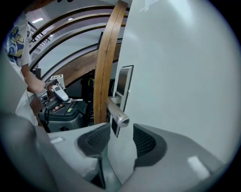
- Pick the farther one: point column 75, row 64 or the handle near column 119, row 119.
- point column 75, row 64
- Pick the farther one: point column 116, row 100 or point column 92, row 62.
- point column 92, row 62
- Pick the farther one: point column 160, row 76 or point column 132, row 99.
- point column 132, row 99
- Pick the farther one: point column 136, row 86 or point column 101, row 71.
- point column 101, row 71
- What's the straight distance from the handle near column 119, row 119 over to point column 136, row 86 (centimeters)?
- 9.0 centimetres
